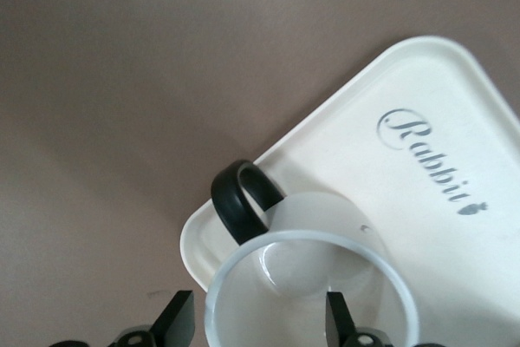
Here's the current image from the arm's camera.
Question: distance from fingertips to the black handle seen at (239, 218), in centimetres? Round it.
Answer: 5 cm.

